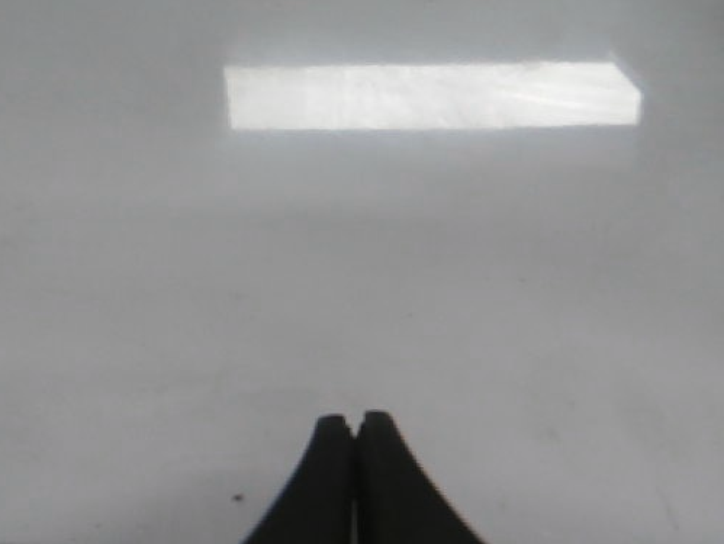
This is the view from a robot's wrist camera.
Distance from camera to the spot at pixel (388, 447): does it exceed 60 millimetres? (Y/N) Y.
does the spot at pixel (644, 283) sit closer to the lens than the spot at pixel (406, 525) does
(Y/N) N.
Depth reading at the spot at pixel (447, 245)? Around 190 millimetres.
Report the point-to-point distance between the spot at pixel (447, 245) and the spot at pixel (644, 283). Around 53 millimetres.
